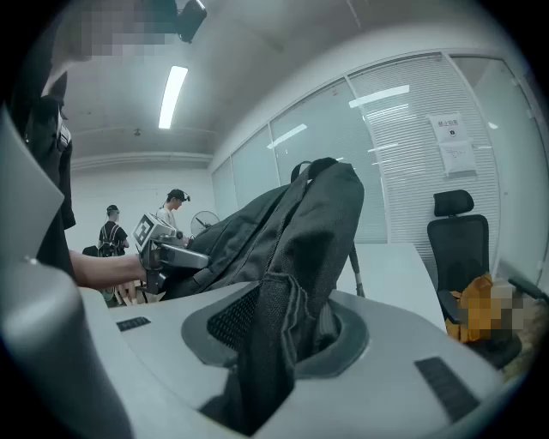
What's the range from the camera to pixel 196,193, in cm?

283.6 centimetres

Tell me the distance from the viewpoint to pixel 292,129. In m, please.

1.318 metres

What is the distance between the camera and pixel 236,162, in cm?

217.5 centimetres

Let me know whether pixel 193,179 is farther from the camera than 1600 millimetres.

Yes

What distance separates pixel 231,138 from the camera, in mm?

2163 millimetres

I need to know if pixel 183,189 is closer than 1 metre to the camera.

No

